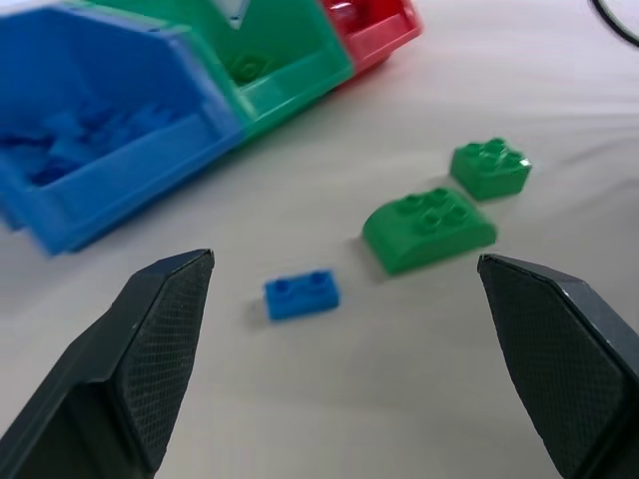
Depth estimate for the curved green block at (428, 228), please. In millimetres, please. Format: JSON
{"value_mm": 182}
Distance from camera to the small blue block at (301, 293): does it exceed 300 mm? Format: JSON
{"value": false}
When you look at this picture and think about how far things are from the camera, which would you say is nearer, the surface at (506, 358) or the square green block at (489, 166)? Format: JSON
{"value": "surface at (506, 358)"}
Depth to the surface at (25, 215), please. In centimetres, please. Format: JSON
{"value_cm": 18.1}
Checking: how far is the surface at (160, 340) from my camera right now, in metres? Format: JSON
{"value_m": 0.069}
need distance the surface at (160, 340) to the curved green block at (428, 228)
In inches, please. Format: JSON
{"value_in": 5.5}
